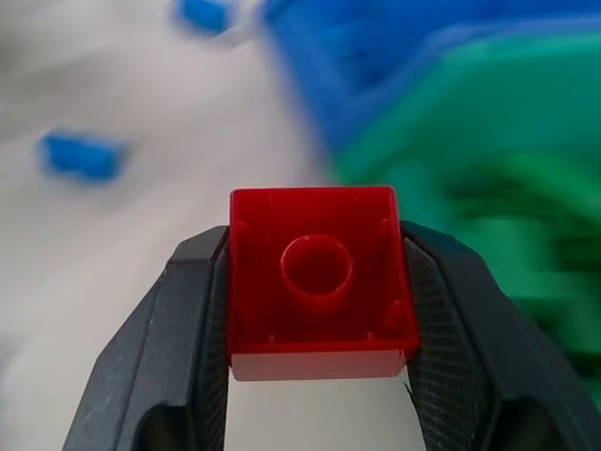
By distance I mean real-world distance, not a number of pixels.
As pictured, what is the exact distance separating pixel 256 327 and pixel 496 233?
114 millimetres

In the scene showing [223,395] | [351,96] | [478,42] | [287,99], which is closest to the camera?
[223,395]

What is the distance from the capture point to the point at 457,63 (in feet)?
0.531

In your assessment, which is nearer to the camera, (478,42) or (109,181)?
(478,42)

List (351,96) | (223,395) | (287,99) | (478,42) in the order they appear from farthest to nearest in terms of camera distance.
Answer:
(287,99) > (351,96) > (478,42) > (223,395)

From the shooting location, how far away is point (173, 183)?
224mm

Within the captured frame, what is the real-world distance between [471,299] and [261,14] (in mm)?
236

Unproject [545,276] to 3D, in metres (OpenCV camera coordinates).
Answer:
(0.079, 0.016, 0.164)

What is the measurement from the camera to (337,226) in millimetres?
92

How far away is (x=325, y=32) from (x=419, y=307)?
7.78 inches

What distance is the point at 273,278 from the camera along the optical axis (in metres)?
0.088

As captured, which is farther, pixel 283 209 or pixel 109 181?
pixel 109 181

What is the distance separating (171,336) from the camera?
6.5cm

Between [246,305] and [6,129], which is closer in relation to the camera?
[246,305]

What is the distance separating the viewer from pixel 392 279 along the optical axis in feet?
0.289

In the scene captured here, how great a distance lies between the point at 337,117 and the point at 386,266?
0.407 feet

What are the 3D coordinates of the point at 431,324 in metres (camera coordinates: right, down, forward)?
(0.019, 0.015, 0.075)

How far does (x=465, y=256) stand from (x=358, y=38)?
0.741 ft

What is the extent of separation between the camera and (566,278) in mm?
182

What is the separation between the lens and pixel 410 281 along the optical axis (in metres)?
0.087

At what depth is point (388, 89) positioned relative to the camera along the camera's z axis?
0.185 metres

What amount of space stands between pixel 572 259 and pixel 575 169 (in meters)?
0.035

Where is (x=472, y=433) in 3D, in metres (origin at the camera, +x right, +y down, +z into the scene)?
(0.021, 0.025, 0.062)
